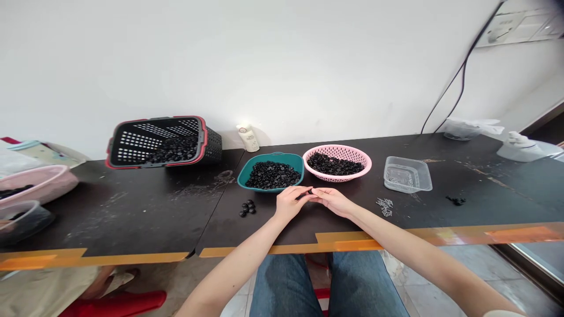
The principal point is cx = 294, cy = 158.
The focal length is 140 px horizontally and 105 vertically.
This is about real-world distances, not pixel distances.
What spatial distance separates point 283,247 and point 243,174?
11.80 inches

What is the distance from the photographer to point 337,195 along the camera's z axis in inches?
14.33

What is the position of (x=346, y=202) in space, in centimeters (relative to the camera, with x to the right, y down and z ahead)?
(12.8, 14.2, 34.1)

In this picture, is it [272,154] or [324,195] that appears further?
[272,154]

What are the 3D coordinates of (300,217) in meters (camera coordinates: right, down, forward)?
(0.018, 0.228, 0.406)

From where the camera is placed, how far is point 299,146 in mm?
799

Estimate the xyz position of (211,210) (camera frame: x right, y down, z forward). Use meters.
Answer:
(-0.263, 0.221, 0.443)

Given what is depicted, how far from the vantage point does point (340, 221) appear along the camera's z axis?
0.403 m

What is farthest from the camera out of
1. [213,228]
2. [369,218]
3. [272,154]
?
[272,154]

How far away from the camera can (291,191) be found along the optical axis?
35.1cm

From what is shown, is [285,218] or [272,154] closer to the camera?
[285,218]

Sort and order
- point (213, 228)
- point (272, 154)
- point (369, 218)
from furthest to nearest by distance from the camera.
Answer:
point (272, 154) > point (213, 228) > point (369, 218)

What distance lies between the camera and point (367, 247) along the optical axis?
12.70 inches

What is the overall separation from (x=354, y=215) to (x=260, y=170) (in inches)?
14.46

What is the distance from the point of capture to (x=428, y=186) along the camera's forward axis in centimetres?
39.6

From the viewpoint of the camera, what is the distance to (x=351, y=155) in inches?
22.23

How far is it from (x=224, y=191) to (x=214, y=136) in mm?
331

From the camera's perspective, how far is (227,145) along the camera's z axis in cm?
77.5

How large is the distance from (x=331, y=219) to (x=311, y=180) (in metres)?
0.209

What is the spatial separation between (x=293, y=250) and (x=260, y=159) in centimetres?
39.2

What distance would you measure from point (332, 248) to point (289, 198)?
7.08 inches

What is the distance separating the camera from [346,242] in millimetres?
329
